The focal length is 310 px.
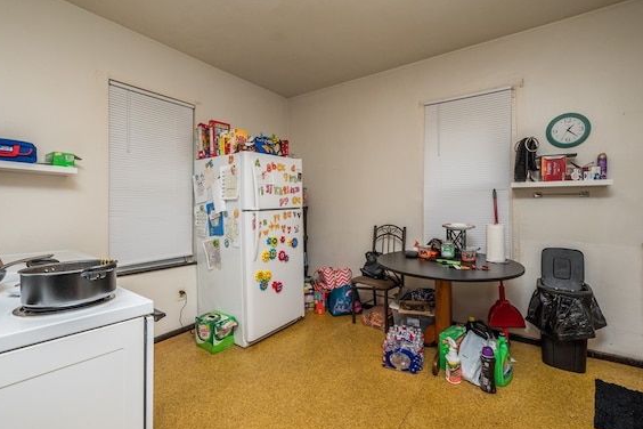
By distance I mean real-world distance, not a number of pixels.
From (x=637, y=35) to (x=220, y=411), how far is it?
393cm

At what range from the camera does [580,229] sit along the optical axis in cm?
259

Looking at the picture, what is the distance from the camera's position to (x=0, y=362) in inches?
32.5

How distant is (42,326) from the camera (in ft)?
2.95

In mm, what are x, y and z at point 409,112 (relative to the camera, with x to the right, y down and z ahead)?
(944, -1101, 3336)

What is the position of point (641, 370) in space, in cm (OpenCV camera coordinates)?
(234, 113, 238)

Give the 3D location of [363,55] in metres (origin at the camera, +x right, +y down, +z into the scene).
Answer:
(0.41, -1.60, 3.09)

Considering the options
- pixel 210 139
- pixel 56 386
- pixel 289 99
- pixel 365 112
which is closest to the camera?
pixel 56 386

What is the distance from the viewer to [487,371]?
6.87 feet

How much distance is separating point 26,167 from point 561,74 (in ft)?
13.1

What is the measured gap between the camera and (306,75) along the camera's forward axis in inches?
140

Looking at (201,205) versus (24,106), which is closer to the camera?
(24,106)

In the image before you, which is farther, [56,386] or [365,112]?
[365,112]

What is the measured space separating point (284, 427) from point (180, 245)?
1943 millimetres

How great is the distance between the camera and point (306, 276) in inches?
161

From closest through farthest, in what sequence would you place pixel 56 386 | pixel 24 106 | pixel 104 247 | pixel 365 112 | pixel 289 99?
1. pixel 56 386
2. pixel 24 106
3. pixel 104 247
4. pixel 365 112
5. pixel 289 99

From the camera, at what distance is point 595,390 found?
2128mm

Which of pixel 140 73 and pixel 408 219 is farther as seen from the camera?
pixel 408 219

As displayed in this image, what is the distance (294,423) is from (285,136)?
3387 millimetres

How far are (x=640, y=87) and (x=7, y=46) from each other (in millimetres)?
4482

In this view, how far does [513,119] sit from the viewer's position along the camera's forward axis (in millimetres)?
2804

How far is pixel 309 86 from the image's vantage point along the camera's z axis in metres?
3.86

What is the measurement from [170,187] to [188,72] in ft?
3.83
